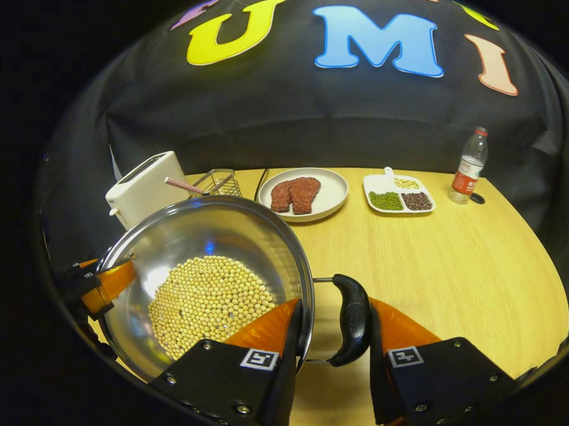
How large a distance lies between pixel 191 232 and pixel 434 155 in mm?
626

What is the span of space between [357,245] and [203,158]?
0.606m

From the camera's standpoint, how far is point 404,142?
1.458 feet

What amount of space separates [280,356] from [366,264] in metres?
0.262

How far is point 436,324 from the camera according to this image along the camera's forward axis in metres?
0.168

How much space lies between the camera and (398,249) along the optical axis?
0.293 metres

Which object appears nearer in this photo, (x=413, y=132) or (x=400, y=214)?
(x=400, y=214)

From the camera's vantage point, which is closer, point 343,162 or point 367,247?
point 367,247

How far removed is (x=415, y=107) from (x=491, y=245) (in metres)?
0.429

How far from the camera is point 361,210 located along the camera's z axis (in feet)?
1.296

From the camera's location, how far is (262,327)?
9.4 centimetres

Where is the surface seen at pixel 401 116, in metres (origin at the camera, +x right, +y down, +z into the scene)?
(0.289, -0.300, 0.396)

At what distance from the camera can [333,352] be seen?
7.16 inches

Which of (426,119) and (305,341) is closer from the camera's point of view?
(305,341)

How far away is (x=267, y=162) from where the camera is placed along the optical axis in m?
0.610

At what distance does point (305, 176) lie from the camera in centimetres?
51.8

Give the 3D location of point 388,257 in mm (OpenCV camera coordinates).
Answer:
(170, 85, 286)

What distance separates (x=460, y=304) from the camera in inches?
6.83

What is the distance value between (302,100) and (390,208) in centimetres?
38.6

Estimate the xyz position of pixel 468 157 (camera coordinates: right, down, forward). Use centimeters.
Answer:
(39.1, -15.0, 27.6)

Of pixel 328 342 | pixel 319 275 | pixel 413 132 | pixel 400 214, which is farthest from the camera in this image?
pixel 413 132

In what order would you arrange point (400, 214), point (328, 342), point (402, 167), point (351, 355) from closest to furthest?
point (351, 355)
point (328, 342)
point (400, 214)
point (402, 167)

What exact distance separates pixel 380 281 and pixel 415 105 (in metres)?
0.495
